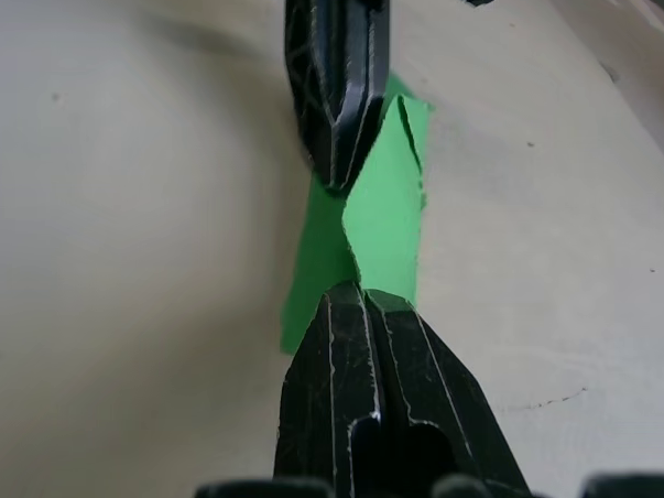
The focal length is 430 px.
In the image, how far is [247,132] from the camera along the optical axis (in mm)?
138

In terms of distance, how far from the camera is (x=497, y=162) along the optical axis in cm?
18.7

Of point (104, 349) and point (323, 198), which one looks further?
point (323, 198)

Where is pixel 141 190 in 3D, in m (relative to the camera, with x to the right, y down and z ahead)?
(-0.049, -0.015, 0.111)

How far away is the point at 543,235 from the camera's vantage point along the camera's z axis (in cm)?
17.4

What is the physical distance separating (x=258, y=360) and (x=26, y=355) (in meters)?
0.044

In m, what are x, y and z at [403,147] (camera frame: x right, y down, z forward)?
(0.023, -0.033, 0.139)

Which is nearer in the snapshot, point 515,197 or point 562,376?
point 562,376

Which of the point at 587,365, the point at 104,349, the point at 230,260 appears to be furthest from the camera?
the point at 587,365

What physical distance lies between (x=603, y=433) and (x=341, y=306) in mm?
102

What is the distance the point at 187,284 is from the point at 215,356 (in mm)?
19

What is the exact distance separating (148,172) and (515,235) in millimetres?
132

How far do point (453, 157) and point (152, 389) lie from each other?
139 mm

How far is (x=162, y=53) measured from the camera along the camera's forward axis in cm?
14.0

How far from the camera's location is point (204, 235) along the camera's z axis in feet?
0.366

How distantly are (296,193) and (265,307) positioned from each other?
41mm

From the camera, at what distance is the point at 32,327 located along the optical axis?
0.083 m

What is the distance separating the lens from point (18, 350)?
0.079 meters

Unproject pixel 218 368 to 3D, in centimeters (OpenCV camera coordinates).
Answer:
(-2.4, 2.6, 9.3)

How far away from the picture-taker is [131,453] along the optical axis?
7.8 centimetres

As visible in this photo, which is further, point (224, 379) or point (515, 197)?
point (515, 197)

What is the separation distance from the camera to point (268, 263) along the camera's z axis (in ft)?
0.375

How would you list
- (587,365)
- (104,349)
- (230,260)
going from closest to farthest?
(104,349)
(230,260)
(587,365)
